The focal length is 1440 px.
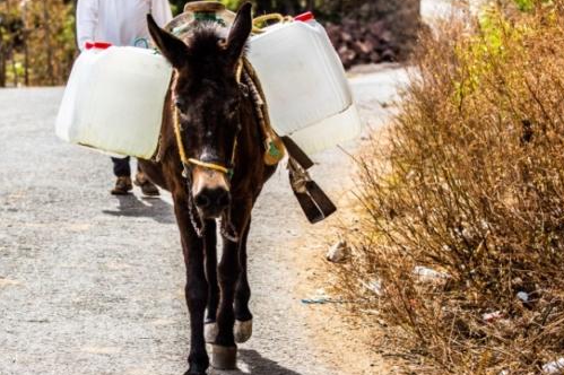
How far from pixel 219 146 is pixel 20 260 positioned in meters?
3.40

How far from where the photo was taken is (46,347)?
7.88m

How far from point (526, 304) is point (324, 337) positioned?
121cm

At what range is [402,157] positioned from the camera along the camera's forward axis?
30.0 feet

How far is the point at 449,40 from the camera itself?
1044 centimetres

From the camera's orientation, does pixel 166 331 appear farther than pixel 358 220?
No

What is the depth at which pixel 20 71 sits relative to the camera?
25.1m

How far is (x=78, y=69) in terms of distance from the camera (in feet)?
25.6

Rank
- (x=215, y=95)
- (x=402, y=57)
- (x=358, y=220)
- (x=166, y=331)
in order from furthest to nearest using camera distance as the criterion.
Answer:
(x=402, y=57), (x=358, y=220), (x=166, y=331), (x=215, y=95)

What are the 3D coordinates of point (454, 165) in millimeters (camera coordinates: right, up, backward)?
(984, 125, -8310)

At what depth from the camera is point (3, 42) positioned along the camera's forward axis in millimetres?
24643

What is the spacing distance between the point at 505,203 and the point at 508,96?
63 centimetres

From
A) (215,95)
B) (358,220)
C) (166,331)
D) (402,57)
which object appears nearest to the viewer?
(215,95)

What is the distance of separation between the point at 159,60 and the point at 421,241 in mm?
2035

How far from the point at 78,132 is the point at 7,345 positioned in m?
1.25

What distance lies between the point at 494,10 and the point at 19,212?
4.03 meters

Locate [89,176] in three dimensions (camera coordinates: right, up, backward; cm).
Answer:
(-171, 10, -1282)

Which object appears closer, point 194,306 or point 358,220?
point 194,306

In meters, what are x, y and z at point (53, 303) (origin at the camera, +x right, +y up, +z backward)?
(-1.39, -0.71, -8.73)

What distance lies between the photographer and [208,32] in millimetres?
6909

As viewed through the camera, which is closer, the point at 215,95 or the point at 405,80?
the point at 215,95

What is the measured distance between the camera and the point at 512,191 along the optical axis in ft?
25.4

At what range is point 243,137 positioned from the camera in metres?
7.33
